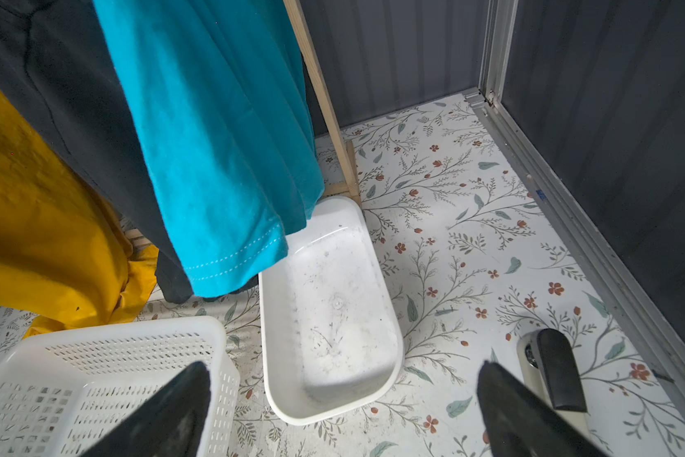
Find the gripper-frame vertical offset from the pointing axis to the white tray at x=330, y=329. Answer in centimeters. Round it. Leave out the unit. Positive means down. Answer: 20
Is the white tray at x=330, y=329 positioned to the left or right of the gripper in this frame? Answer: left
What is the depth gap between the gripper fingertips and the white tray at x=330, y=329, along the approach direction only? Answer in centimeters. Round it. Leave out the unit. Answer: 21
